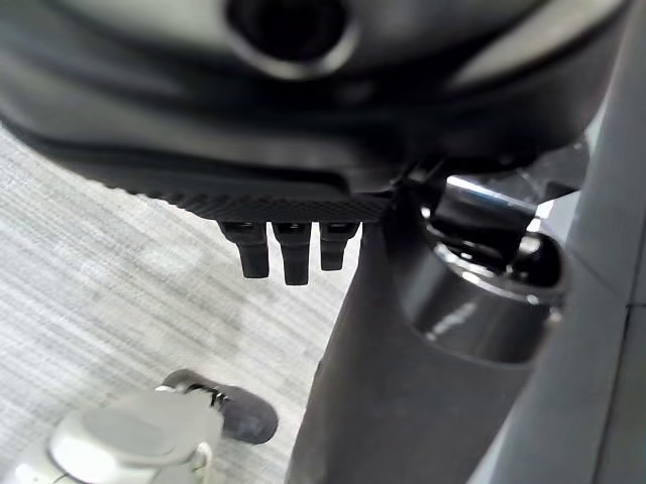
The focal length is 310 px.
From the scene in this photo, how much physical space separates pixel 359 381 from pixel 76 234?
22.21 inches

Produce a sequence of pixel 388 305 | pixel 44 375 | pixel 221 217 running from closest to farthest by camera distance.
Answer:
pixel 388 305 → pixel 221 217 → pixel 44 375

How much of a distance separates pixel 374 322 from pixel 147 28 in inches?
2.54

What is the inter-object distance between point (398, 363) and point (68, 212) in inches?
23.11

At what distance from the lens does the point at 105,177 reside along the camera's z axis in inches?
2.48

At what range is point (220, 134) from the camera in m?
0.055

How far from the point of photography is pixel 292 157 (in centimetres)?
5.8

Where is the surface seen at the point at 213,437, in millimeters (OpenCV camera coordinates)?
(-116, 168, 286)

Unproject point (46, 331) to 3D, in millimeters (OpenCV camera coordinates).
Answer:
(-421, 108, 439)

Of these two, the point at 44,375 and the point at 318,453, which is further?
the point at 44,375

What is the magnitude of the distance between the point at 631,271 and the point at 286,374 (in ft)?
2.582

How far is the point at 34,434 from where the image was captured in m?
0.424

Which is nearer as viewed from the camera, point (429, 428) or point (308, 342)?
point (429, 428)

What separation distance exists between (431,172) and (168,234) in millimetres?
548

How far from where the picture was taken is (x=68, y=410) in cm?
44.1

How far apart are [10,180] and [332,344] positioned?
0.605 metres

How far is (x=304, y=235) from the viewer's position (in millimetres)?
154

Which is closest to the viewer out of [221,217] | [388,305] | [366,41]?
[366,41]

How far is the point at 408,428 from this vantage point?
0.224ft

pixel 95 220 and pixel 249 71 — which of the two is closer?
pixel 249 71

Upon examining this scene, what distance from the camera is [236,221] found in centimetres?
9.3

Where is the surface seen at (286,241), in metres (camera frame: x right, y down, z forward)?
(-0.026, -0.007, 0.153)

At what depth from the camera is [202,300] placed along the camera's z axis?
52.3cm
